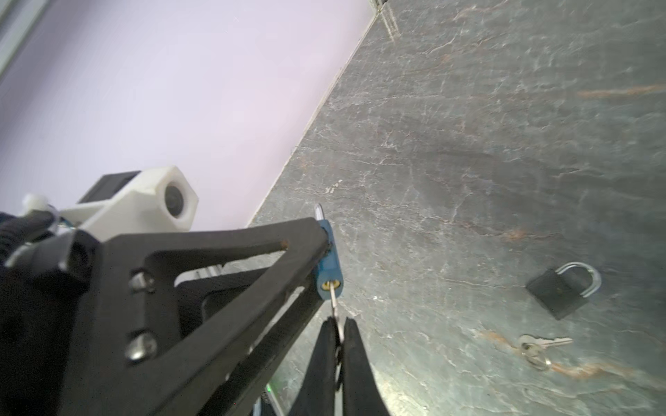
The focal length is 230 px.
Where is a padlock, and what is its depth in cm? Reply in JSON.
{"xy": [549, 288], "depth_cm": 21.3}
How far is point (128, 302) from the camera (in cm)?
7.1
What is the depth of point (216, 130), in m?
0.452
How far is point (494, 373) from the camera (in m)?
0.222
